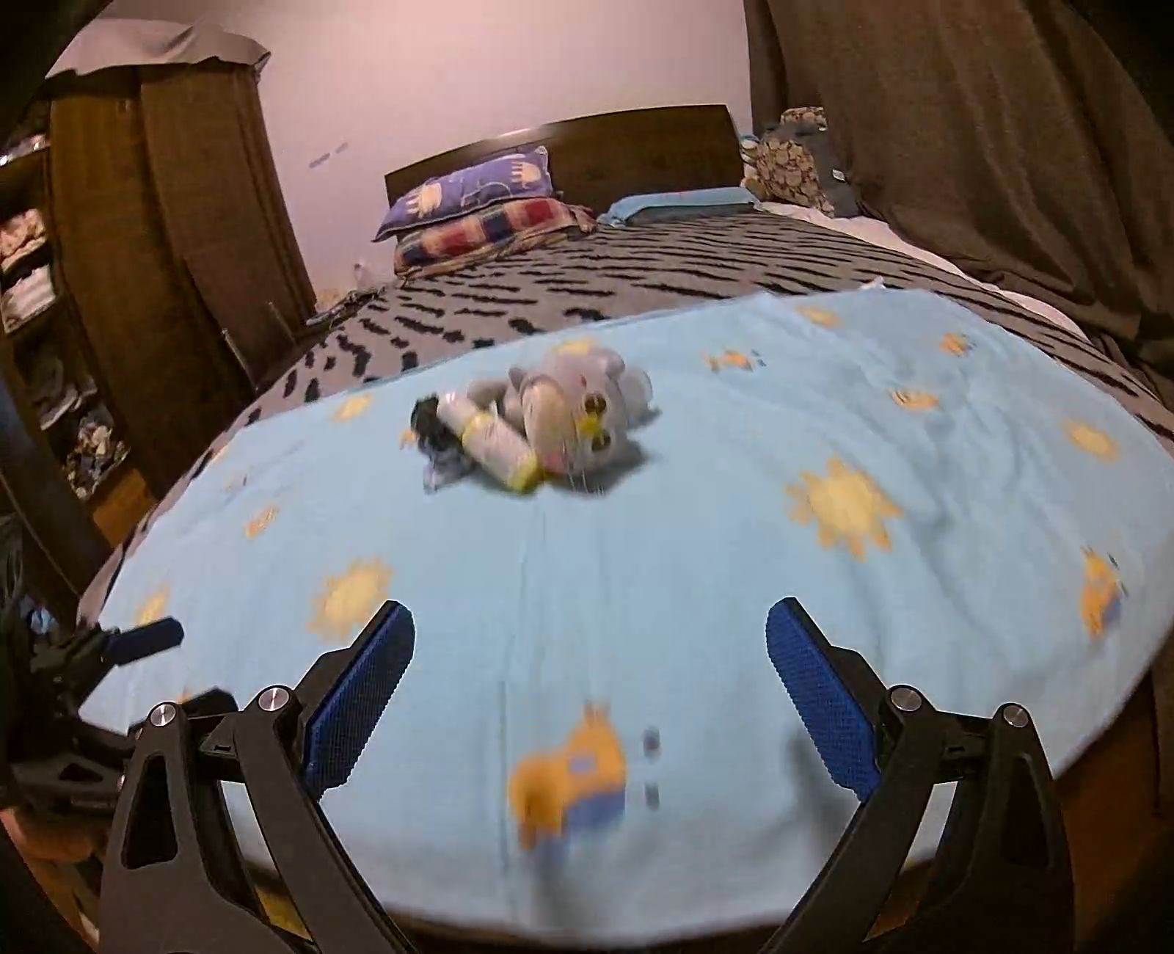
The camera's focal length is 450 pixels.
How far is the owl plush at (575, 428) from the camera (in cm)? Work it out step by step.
True span ≈ 7.7 cm
Edge pixels: (545, 355), (593, 470)
Span in pixels = √((593 - 545)² + (470 - 355)²) = 125 px
Depth = focal length · true span / span in pixels = 450 · 7.7 / 125 = 27.7 cm
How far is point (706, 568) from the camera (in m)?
0.20
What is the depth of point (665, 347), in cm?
43.0
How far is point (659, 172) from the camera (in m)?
1.50
